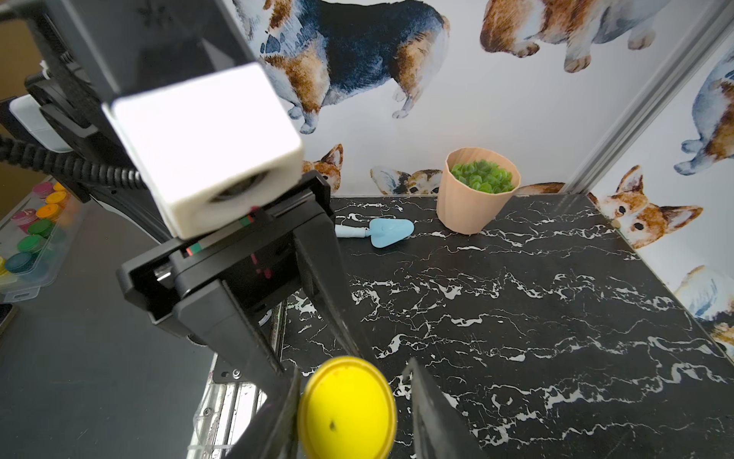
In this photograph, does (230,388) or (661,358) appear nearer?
(230,388)

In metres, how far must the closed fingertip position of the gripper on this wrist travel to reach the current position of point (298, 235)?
0.063

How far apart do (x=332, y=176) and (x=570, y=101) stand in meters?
0.509

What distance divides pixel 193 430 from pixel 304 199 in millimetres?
362

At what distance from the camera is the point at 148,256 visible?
0.357 feet

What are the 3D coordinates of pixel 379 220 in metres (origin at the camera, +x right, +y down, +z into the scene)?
(0.047, -0.023, 0.537)

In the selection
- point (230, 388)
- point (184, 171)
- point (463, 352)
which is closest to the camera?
point (184, 171)

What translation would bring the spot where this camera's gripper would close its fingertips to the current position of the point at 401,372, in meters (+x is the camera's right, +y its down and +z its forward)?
(0.065, 0.140, 0.280)

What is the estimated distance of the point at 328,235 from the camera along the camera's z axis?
12.7cm

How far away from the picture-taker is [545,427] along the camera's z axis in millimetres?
337

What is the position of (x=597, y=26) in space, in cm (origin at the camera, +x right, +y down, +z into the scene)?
(39.7, -31.5, 42.2)

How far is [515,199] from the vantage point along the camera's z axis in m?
0.602

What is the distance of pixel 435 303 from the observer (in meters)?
0.441

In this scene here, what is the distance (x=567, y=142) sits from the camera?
572 millimetres

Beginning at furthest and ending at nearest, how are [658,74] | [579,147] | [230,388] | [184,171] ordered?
[579,147] > [658,74] > [230,388] > [184,171]

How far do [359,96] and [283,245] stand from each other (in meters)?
0.440

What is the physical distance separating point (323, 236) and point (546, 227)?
1.969 ft

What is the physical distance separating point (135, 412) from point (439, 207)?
571 mm

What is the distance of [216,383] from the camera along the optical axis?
35.7 centimetres

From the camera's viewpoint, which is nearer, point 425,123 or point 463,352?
point 463,352

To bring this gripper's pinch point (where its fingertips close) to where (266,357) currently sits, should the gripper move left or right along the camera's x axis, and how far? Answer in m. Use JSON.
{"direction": "left", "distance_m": 0.037}

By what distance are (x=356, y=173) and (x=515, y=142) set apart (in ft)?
1.177

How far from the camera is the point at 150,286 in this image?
112 millimetres

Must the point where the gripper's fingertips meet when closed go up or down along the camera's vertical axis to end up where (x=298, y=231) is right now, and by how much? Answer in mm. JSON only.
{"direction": "up", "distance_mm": 51}

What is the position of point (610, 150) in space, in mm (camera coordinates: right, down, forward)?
(556, -168, 560)

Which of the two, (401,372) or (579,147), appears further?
(579,147)

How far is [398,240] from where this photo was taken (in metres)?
0.504
